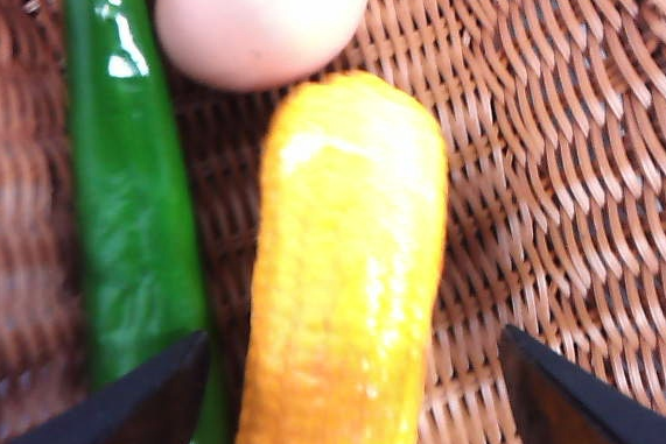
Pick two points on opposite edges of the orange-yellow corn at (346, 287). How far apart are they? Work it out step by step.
True size ≈ 4.6 cm
Edge pixels: (252, 278), (437, 296)
Size in the image = √((437 − 252)² + (296 − 278)²) = 186 px
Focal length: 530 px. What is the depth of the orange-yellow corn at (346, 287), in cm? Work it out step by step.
Depth = focal length × true size ÷ size in the image = 530 × 4.6 ÷ 186 = 13.1 cm
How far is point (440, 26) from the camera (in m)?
0.181
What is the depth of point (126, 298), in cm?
12.8
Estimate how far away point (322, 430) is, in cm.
11.9
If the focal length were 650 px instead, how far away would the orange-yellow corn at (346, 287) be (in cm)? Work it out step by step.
Depth = focal length × true size ÷ size in the image = 650 × 4.6 ÷ 186 = 16.1 cm
